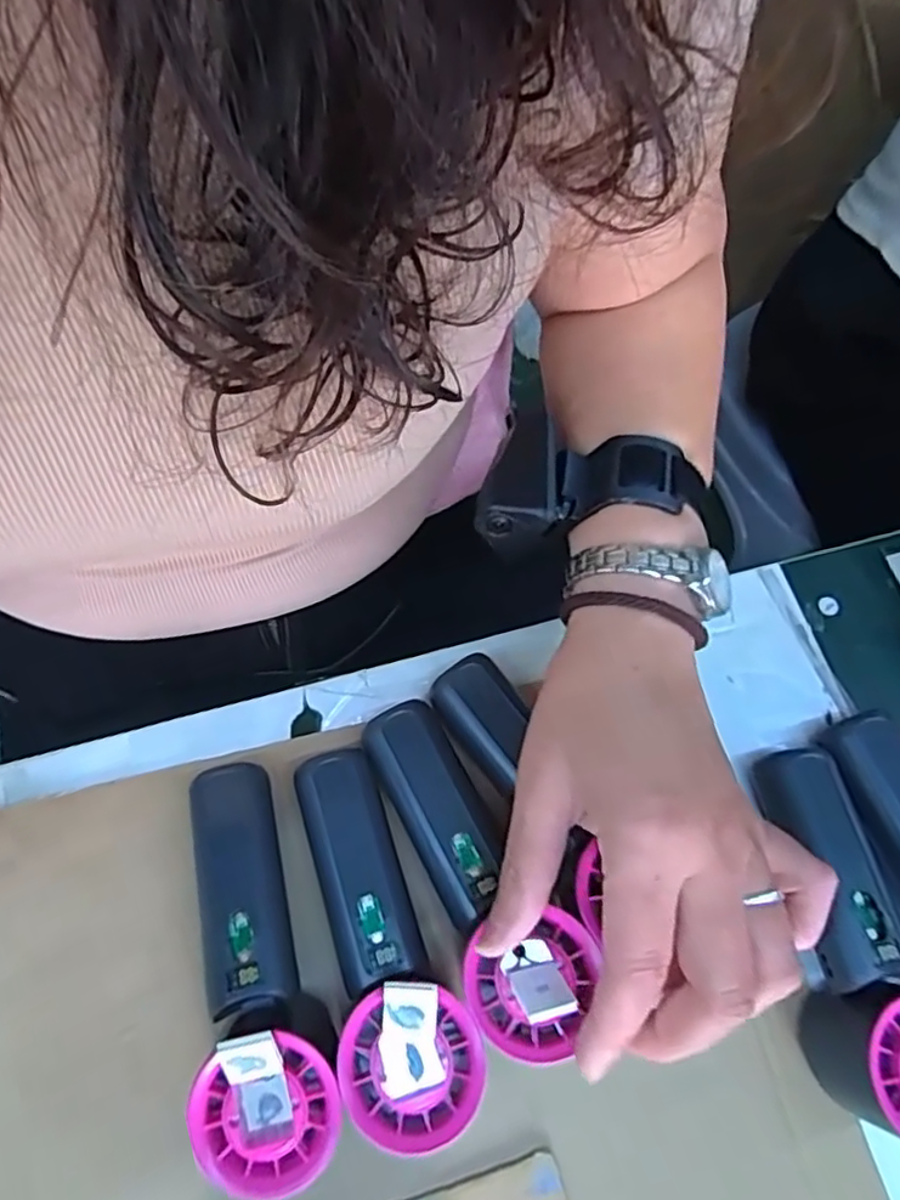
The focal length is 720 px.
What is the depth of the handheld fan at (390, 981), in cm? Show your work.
Opposite edges: (360, 748), (420, 1157)
Actual size ≈ 18.0 cm
Size in pixels = sqrt((420 - 360)^2 + (1157 - 748)^2) = 413 px
Depth = focal length * actual size / size in pixels = 720 * 18.0 / 413 = 31.4 cm
